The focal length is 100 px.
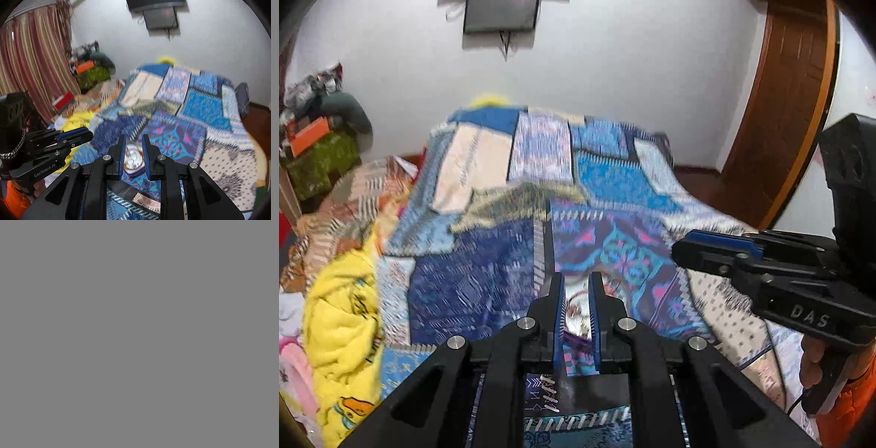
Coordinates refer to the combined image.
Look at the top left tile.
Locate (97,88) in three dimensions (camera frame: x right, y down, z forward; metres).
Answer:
(-0.393, -0.261, 1.121)

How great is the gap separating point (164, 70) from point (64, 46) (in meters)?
1.890

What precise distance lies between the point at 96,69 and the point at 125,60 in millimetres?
459

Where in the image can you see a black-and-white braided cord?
[18,145]

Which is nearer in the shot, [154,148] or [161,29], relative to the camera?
[154,148]

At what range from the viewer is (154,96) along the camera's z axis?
0.556m

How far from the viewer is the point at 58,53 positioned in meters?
1.251

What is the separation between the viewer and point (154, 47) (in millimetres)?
1157

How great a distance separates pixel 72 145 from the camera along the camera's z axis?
0.144 meters

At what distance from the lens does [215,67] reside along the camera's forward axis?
2.965 feet

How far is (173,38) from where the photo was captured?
3.135 feet

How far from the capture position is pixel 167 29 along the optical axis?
908 mm

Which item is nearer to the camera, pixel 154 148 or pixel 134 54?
pixel 154 148

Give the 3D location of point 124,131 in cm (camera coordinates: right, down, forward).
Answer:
(-2.3, 6.2, 32.8)

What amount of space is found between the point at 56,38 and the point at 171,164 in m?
2.174

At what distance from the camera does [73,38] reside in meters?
1.490

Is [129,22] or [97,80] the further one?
[97,80]

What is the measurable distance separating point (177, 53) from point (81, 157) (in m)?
1.388
